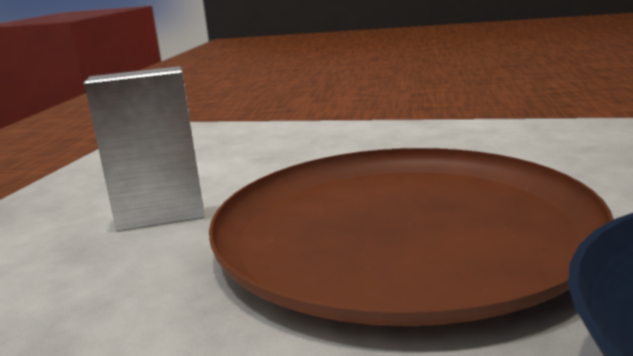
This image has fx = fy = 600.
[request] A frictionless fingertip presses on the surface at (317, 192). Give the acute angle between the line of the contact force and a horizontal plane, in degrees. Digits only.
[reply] 90
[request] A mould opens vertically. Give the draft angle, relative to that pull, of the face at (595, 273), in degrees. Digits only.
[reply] 31
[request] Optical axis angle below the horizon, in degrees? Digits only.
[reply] 20
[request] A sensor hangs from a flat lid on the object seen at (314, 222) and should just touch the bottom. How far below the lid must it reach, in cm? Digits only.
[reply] 1.2
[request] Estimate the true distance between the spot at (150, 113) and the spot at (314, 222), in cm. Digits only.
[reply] 10.8
